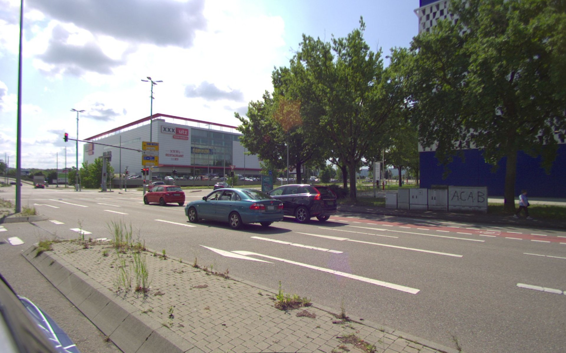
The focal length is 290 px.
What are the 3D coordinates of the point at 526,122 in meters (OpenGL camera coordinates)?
(14.72, 3.09, -17.49)

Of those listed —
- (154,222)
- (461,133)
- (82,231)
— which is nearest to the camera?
(82,231)

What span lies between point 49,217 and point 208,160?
4473cm

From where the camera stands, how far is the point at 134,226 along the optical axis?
10778 millimetres

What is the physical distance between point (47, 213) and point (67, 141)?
1852 cm

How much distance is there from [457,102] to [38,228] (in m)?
19.6

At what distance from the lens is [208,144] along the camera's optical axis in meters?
56.8

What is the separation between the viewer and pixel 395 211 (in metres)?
19.8

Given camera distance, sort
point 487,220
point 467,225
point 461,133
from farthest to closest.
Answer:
point 461,133, point 487,220, point 467,225

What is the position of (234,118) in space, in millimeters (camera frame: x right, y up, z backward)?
(-5001, 6312, -33187)

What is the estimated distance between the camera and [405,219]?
53.8 feet

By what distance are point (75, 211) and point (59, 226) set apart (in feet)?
22.3

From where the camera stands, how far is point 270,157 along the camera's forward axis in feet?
119

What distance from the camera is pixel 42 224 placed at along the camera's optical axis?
10578 mm

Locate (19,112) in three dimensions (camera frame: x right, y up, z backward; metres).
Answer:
(-11.24, 2.66, -12.75)

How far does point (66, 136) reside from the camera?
29360 mm

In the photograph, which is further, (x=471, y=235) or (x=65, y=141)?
(x=65, y=141)

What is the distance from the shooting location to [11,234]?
856 centimetres

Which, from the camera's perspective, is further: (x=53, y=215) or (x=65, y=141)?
(x=65, y=141)

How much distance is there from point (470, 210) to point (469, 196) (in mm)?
846

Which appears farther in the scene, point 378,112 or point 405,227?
point 378,112

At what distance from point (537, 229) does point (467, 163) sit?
1985 centimetres

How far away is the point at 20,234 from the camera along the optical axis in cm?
848
